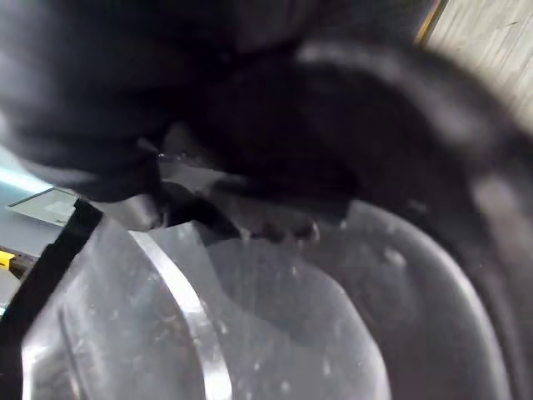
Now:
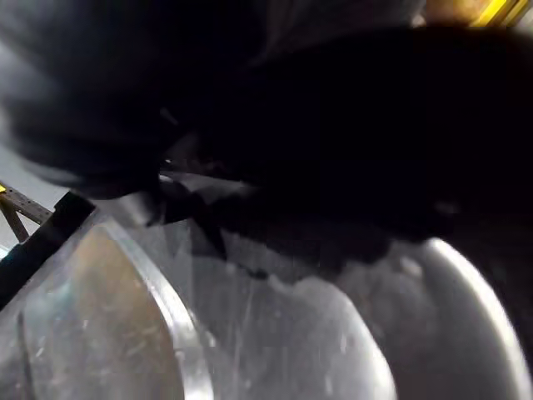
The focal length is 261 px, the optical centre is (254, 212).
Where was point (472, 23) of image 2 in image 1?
moved
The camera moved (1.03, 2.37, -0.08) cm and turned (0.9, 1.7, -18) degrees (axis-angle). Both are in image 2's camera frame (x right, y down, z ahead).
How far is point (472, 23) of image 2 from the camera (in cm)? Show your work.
Same point in image 1: it moved, so can't triangulate
Depth ≈ 7.3 cm
